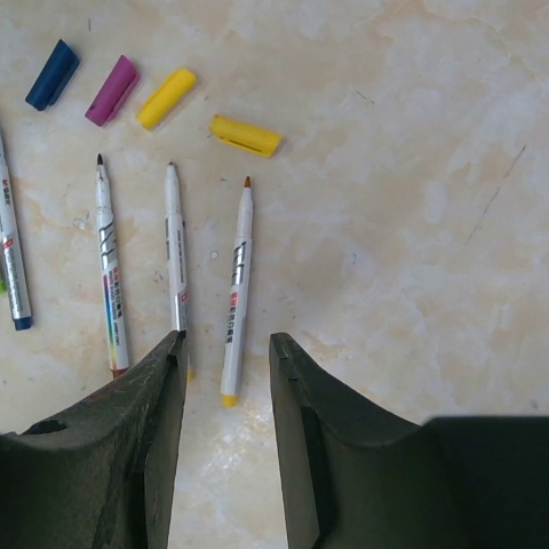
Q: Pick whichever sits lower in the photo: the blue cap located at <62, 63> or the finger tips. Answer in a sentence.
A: The finger tips are lower in the photo.
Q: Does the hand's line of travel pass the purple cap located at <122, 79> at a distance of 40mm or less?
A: Nope
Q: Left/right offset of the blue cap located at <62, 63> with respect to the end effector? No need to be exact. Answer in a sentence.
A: I'd say 100mm left.
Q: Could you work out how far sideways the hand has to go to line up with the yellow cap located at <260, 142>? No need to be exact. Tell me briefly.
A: Close to 15mm right.
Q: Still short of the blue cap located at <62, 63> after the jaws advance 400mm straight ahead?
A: Nope
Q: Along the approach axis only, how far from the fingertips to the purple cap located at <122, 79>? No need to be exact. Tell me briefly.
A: Looks like 174mm.
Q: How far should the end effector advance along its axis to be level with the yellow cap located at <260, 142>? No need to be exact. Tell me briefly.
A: 144mm forward.
